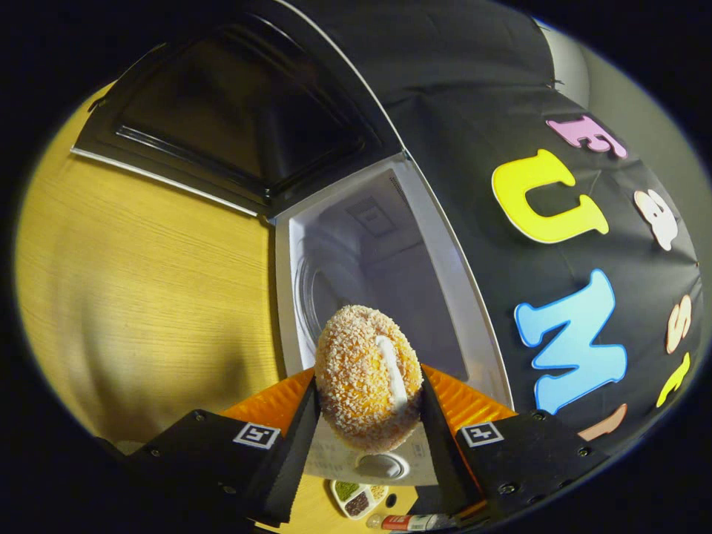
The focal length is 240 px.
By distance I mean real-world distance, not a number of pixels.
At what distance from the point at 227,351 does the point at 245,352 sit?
0.025 meters

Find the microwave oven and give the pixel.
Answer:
(380,296)

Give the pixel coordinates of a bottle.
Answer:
(411,522)

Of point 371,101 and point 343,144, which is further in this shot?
point 343,144

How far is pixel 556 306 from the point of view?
1.309ft

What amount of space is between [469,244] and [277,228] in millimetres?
435

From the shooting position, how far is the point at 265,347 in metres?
0.254

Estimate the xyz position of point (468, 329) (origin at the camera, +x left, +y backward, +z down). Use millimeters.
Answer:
(-88, -166, 56)

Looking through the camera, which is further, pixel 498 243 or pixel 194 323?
pixel 498 243

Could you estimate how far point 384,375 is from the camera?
0.345ft

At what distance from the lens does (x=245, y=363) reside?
0.725 ft

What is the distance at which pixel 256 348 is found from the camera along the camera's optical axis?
242 mm

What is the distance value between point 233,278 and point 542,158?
2.709 ft

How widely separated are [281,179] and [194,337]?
0.779 ft

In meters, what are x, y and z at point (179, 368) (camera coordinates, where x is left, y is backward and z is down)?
(0.164, -0.152, 0.103)

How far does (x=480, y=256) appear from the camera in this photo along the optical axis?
0.505 metres

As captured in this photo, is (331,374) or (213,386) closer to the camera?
(331,374)

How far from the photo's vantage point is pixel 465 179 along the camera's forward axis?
556 millimetres

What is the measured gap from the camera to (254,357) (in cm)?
23.5
